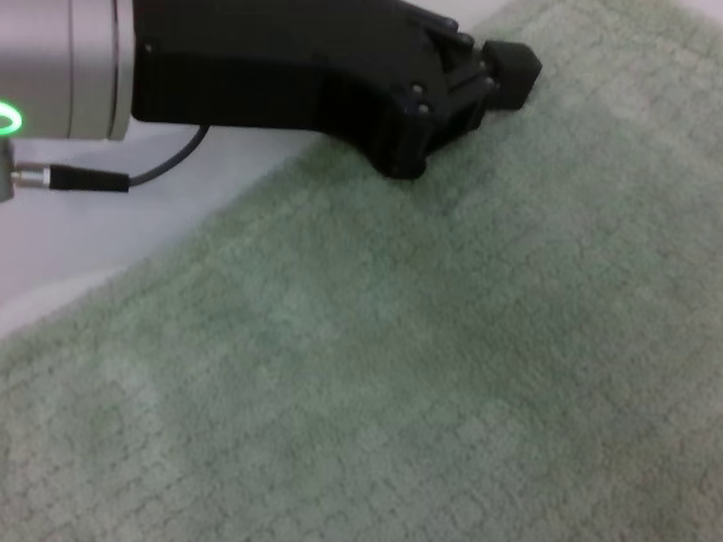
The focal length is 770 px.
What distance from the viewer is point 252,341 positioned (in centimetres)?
25.8

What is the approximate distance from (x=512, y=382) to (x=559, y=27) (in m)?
0.149

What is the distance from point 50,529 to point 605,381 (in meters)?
0.175

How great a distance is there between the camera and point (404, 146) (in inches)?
9.71

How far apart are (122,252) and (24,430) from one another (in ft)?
0.231

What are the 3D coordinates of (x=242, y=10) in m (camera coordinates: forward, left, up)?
(0.230, 0.035, 0.077)

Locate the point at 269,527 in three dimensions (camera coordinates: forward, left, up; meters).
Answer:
(0.228, 0.027, -0.076)

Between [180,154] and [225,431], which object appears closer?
[225,431]

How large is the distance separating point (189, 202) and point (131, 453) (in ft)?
0.314

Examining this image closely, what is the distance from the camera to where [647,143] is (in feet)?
0.905

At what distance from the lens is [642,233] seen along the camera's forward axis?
25.9 centimetres

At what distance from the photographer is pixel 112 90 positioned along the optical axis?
213 millimetres

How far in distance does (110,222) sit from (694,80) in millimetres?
222

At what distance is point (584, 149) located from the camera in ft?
0.911

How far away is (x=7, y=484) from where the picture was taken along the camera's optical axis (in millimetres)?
245

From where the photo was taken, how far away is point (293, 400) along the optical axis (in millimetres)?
246

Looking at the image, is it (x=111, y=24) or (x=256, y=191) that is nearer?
(x=111, y=24)

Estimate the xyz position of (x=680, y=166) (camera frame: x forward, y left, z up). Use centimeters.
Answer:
(27.0, -11.0, 3.6)

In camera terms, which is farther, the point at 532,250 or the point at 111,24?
the point at 532,250

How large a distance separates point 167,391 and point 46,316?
2.13 inches

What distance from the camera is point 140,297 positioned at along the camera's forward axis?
0.270 m
